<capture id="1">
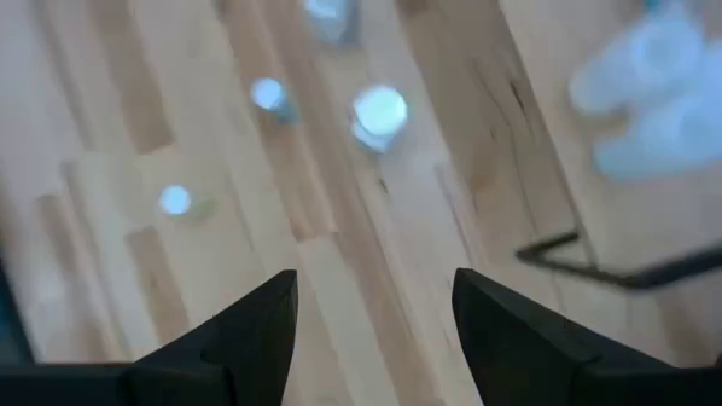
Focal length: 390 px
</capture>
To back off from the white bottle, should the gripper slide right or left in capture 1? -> left
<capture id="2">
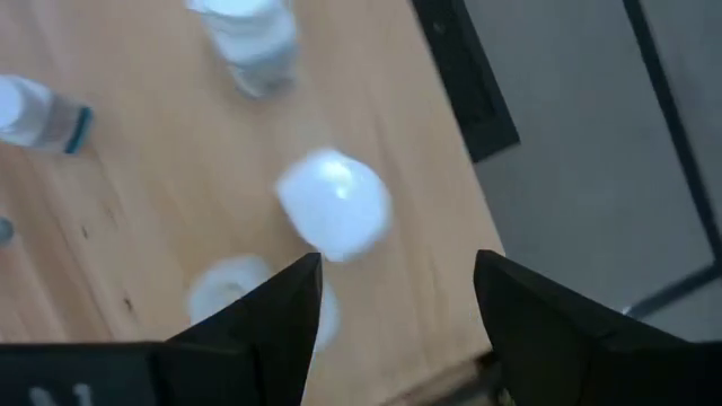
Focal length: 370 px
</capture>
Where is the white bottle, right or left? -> left
